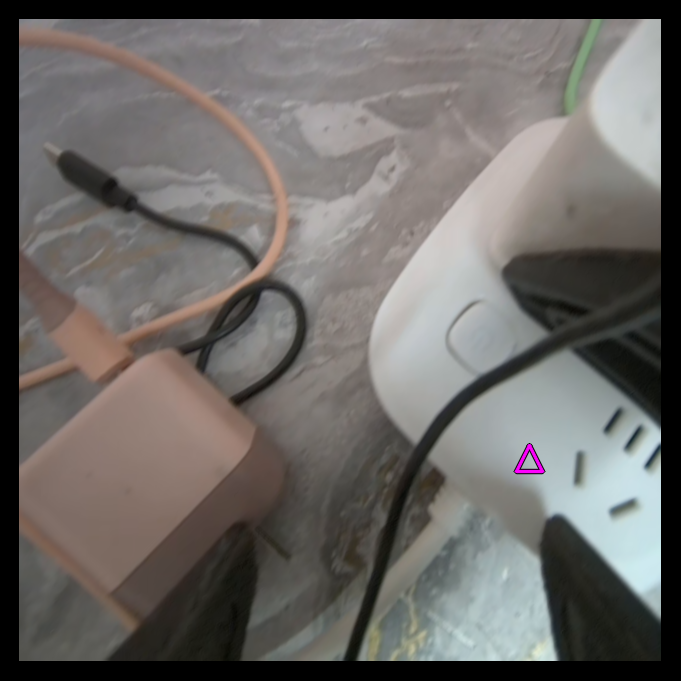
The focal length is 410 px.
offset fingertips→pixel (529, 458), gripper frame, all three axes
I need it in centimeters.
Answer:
right 3, up 1 and forward 1
